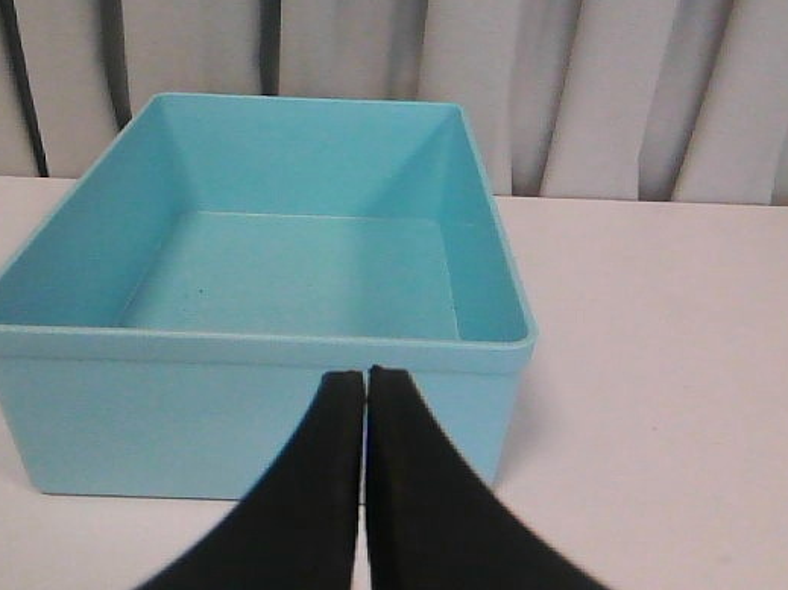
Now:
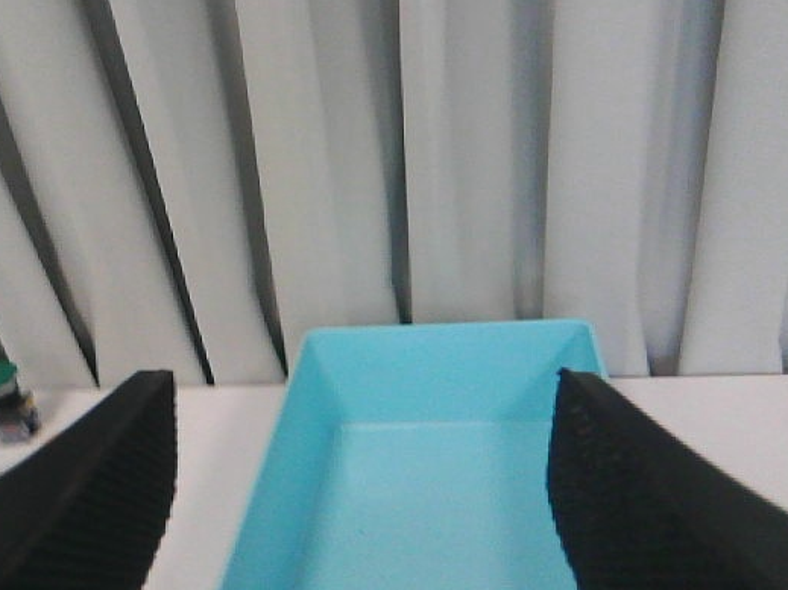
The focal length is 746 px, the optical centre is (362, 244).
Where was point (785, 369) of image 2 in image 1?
[641, 198]
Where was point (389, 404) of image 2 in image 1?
[244, 191]
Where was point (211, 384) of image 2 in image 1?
[45, 176]
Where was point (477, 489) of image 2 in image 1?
[329, 267]
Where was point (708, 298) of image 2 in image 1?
[578, 111]
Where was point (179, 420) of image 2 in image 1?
[1, 199]
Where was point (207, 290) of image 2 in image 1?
[44, 46]
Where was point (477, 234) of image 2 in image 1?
[356, 11]
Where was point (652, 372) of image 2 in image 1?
[515, 193]
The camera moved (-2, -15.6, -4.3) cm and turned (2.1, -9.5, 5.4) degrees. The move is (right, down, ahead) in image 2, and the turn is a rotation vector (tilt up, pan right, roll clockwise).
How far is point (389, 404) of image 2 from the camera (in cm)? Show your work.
In image 1: (244, 191)
Lens distortion: small
Without the rotation = (244, 191) rotated by (-2.1, 9.5, -5.4) degrees = (365, 224)
Disparity in y = 224 - 404 = -180 px
Pixels from centre = 224 - 244 = -20 px
Depth = (focal length * move down - pixels from centre * move ahead) / disparity = (746 * (-15.6) - (-20) * (-4.3)) / (-180) = (-11637.6 - 86) / (-180) = -11723.6 / (-180) = 65.1 cm
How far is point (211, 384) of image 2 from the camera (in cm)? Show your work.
In image 1: (45, 176)
Lens distortion: small
Without the rotation = (45, 176) rotated by (-2.1, 9.5, -5.4) degrees = (180, 229)
Disparity in y = 229 - 384 = -155 px
Pixels from centre = 229 - 244 = -15 px
Depth = (focal length * move down - pixels from centre * move ahead) / disparity = (746 * (-15.6) - (-15) * (-4.3)) / (-155) = (-11637.6 - 64.5) / (-155) = -11702.1 / (-155) = 75.5 cm
